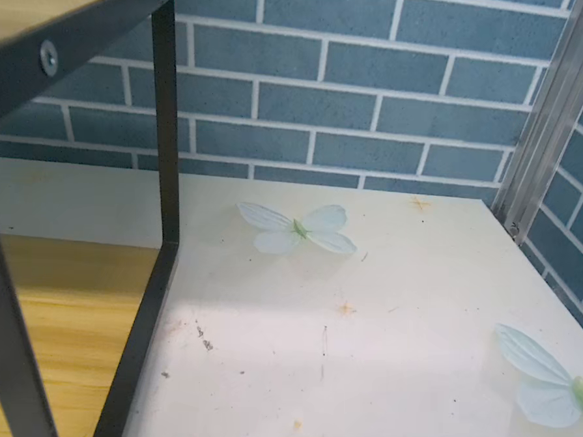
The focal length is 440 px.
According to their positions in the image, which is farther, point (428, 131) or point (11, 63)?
point (428, 131)

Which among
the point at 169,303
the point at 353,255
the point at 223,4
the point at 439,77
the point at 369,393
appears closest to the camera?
the point at 369,393

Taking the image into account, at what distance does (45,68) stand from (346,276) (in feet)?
0.90

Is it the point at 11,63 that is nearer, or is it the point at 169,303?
the point at 11,63

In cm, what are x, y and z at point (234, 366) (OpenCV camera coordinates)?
(-3.4, 8.4, 25.7)

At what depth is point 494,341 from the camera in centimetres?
30.9

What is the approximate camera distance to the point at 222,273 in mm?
331

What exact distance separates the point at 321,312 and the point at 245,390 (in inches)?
3.42

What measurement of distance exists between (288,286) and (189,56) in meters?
0.24

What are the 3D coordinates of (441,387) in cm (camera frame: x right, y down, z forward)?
(9.4, 10.0, 26.6)

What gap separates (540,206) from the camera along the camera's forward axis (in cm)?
48.8

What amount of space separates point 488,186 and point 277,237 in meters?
0.28

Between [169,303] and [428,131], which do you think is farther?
[428,131]

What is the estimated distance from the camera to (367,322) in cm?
30.8

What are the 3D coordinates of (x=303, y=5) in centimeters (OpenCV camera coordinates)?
(1.1, -17.7, 42.4)

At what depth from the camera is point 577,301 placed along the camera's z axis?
42.3 cm

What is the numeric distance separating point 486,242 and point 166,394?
32.7 centimetres

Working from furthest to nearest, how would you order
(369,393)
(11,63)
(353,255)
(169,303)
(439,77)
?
1. (439,77)
2. (353,255)
3. (169,303)
4. (369,393)
5. (11,63)

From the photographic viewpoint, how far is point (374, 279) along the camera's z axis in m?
0.35

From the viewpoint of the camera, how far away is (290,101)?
46.3 centimetres

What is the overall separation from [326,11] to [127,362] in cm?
33.9

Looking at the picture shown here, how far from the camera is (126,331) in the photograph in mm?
256

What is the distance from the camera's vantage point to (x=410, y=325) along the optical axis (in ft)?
1.02
